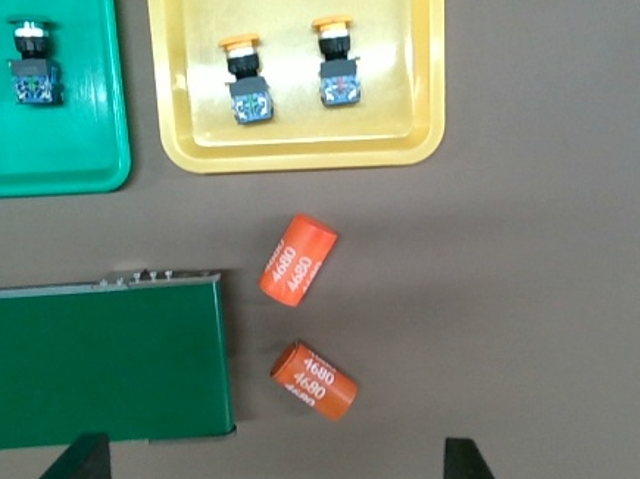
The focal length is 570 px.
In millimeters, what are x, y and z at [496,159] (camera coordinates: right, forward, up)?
(175, 565, 79)

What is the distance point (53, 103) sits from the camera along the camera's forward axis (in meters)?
0.546

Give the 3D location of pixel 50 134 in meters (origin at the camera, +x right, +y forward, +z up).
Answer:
(-0.262, 0.552, 0.102)

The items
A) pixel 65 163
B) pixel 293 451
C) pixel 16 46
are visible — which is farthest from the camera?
pixel 293 451

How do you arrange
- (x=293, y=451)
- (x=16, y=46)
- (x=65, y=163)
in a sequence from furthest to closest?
(x=293, y=451) → (x=65, y=163) → (x=16, y=46)

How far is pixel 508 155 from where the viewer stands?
56.4 centimetres

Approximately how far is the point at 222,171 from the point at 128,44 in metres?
0.151

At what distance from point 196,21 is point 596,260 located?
1.524 feet

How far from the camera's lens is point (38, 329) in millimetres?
516

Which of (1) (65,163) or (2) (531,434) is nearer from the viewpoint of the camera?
(1) (65,163)

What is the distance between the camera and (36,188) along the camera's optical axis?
1.780 ft

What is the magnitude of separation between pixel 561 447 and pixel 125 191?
538 millimetres

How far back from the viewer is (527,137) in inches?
22.10

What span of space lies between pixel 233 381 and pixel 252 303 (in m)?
0.088

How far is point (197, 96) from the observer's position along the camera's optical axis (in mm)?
549

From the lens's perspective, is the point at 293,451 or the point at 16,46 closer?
the point at 16,46

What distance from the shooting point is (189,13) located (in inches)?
21.07

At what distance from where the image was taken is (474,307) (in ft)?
1.941

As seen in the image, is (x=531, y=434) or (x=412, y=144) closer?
(x=412, y=144)

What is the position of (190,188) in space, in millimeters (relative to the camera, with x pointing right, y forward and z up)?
(-128, 566, 50)

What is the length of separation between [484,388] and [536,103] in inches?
11.80

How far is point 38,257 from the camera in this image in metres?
0.574

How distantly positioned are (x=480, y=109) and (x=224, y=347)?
1.106 ft
